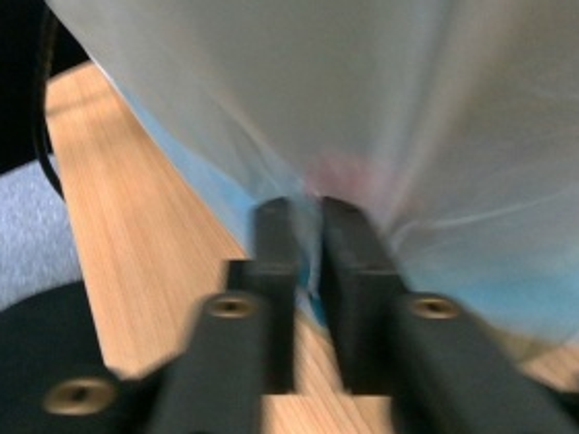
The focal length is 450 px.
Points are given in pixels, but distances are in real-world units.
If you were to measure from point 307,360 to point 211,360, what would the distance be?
13.9cm

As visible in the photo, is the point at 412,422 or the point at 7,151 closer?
the point at 412,422

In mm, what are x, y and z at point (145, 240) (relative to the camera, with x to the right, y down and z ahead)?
(-84, 14, 260)

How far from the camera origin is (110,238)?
267 mm

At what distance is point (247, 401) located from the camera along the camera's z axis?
52mm

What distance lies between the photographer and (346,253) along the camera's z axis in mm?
84

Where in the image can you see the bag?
(406, 77)

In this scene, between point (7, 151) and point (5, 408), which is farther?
point (7, 151)

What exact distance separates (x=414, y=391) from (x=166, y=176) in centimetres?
26.0

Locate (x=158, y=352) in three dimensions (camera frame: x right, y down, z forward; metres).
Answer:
(-0.061, 0.063, 0.208)

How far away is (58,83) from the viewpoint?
44.2cm

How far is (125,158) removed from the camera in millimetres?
324

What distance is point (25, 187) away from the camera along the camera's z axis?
1.470 meters

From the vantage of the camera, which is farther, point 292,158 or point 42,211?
point 42,211

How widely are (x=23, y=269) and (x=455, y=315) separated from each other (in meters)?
1.359

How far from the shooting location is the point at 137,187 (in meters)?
0.296

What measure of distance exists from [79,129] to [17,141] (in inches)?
37.79

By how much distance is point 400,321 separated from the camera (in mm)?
70
